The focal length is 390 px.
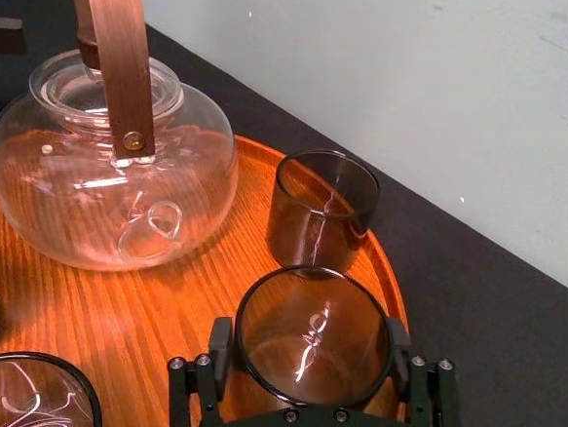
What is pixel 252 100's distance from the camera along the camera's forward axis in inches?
17.27

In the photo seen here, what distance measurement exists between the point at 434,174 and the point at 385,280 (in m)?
0.136

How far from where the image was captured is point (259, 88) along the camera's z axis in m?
0.456

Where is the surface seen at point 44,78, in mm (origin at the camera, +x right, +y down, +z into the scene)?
(-127, -72, 206)

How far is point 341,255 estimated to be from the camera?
0.242 m

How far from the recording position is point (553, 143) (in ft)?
0.849

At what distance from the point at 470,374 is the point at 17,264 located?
27.3 centimetres

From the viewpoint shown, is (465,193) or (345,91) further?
(345,91)

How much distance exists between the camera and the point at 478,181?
0.307 metres

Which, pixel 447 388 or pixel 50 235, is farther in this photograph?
pixel 50 235

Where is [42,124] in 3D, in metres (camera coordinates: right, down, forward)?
(-0.124, -0.046, 0.199)

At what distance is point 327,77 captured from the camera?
14.89 inches

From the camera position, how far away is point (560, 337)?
0.244 meters

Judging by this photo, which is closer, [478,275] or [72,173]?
[72,173]

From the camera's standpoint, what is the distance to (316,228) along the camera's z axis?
0.734 feet

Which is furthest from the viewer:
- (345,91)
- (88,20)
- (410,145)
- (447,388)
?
(345,91)

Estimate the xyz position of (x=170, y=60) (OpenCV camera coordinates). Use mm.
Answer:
(-145, -195, 492)

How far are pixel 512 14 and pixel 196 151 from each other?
0.741 feet

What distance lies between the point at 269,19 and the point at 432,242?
0.285 metres

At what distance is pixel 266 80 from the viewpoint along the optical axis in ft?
1.452

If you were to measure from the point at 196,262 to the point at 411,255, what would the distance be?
0.510ft

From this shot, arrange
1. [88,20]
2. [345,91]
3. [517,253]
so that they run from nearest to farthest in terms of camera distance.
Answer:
[88,20] < [517,253] < [345,91]

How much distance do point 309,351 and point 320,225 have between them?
0.227 ft
